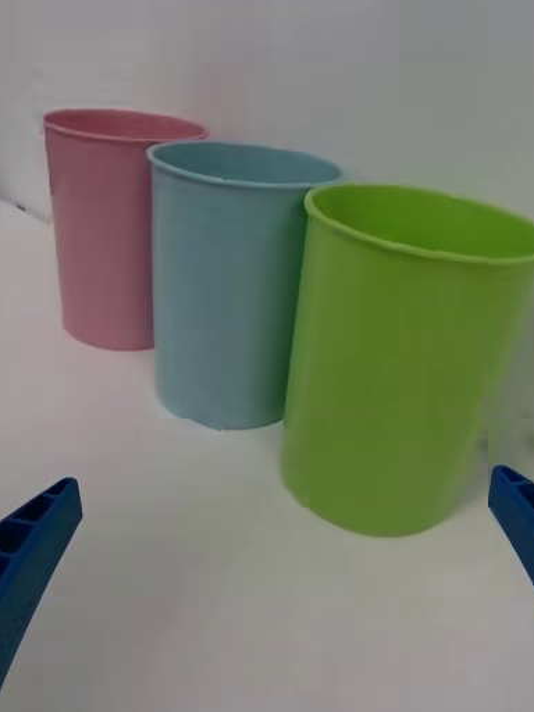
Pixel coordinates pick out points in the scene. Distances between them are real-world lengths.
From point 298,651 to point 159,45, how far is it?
605 mm

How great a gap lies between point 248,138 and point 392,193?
206mm

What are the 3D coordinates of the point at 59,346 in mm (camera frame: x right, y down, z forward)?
(-220, -10, 584)

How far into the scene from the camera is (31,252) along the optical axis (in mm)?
799

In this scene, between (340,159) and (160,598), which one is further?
(340,159)

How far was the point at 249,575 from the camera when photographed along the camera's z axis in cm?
36.7

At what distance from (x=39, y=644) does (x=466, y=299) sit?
309 millimetres

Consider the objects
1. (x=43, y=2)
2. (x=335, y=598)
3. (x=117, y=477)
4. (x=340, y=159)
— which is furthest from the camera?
(x=43, y=2)

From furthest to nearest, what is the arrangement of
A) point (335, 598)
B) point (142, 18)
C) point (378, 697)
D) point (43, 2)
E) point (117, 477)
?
point (43, 2) > point (142, 18) > point (117, 477) > point (335, 598) > point (378, 697)

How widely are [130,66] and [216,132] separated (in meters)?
0.16

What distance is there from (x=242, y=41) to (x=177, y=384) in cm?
34.1

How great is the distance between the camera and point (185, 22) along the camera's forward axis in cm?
56.1

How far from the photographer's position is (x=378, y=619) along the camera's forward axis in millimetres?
348

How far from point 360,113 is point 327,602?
390 mm

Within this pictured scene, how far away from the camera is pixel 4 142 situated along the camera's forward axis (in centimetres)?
90.5

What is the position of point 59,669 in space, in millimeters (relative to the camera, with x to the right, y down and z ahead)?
(-113, 170, 304)

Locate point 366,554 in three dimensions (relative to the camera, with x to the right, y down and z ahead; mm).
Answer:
(71, 140, 391)

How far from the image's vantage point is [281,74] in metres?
0.51

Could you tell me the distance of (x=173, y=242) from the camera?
0.42m

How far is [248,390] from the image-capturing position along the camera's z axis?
47.7 centimetres

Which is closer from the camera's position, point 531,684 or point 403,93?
point 531,684

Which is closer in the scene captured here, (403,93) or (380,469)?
(380,469)

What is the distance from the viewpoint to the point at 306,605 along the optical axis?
1.154 ft
